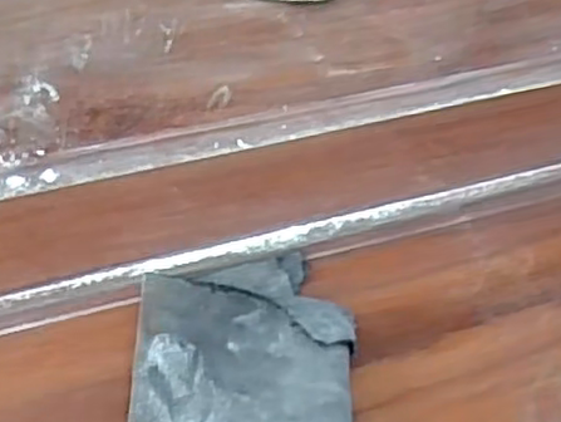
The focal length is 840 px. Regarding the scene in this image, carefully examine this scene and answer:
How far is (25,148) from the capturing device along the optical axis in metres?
0.47

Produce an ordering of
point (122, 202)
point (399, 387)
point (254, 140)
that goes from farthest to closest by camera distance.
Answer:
point (254, 140), point (122, 202), point (399, 387)

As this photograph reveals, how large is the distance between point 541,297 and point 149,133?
0.773 ft

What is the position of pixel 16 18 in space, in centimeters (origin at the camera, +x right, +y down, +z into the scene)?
(-17.4, -12.7, 53.3)

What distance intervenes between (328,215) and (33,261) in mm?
162

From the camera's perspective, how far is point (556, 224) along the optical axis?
0.48 m

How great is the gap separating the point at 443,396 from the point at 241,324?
0.10 m

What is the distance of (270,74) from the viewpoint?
530 millimetres

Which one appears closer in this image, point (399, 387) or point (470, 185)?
point (399, 387)

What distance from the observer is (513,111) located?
1.782ft

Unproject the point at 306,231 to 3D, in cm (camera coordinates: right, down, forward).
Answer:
(1.4, 1.1, 46.9)

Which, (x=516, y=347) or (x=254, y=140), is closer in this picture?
(x=516, y=347)

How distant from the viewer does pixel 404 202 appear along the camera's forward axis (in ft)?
1.61

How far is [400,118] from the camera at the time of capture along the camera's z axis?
52.5cm

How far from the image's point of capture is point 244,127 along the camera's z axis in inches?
19.92

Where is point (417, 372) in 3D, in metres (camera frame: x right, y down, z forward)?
(0.066, 0.078, 0.420)

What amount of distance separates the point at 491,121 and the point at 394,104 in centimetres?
6.2

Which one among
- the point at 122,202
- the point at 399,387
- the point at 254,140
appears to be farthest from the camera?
the point at 254,140

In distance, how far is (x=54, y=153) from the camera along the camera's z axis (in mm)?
474

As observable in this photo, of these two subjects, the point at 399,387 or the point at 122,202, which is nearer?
the point at 399,387

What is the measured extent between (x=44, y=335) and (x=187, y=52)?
0.21 metres

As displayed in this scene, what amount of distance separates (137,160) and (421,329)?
0.605 feet

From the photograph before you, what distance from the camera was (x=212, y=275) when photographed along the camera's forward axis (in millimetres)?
434
